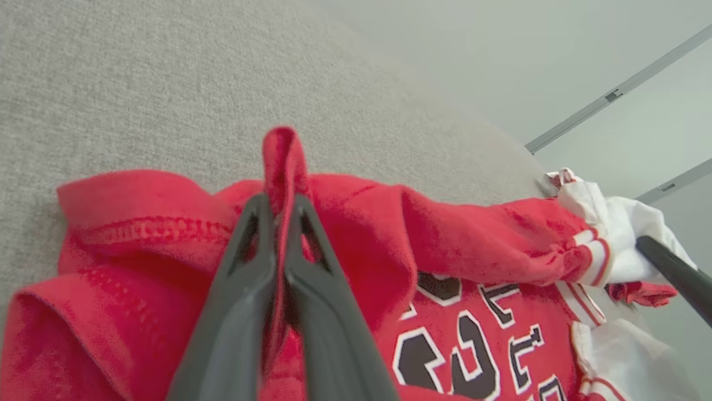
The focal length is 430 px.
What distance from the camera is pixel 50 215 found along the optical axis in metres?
0.115

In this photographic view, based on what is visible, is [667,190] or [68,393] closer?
[68,393]

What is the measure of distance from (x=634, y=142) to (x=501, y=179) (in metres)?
1.203

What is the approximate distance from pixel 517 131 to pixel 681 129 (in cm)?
44.9

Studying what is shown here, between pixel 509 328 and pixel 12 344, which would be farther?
pixel 509 328

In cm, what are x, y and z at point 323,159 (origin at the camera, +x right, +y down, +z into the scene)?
(-1.8, -2.2, 23.1)

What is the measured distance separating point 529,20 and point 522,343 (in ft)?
2.861

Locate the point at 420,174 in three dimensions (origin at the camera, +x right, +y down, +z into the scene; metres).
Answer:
(0.043, -0.018, 0.311)

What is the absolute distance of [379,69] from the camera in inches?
15.52

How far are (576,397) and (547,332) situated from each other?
4.0 cm

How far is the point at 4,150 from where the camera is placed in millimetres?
113

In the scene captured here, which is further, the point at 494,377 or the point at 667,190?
the point at 667,190

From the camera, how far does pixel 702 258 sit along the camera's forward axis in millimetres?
1240

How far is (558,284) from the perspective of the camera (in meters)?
0.359

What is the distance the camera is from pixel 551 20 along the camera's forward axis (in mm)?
981

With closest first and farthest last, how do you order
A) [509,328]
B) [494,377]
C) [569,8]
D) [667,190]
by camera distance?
[494,377]
[509,328]
[569,8]
[667,190]

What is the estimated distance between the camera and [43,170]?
0.391 ft

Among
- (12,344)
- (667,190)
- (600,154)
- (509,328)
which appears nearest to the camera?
(12,344)

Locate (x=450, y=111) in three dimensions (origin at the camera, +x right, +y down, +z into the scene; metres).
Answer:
(0.098, -0.095, 0.477)

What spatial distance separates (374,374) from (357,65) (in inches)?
12.68

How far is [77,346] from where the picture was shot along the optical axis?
0.319 ft

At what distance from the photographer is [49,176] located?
0.119 metres

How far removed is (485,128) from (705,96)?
3.656ft
